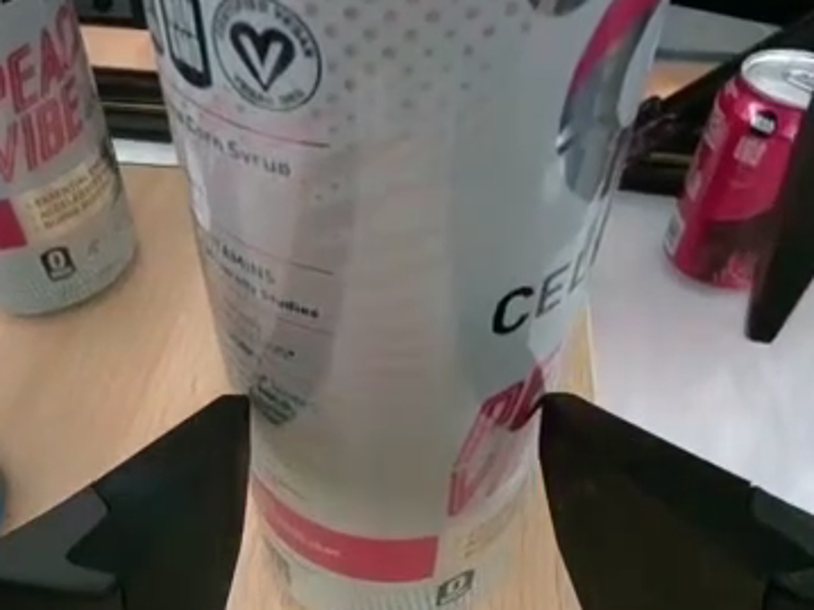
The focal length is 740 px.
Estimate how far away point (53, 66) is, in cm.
17.8
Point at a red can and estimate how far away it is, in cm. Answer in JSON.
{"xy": [719, 232], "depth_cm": 39.4}
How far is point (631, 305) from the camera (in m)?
0.41
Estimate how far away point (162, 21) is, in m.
0.07
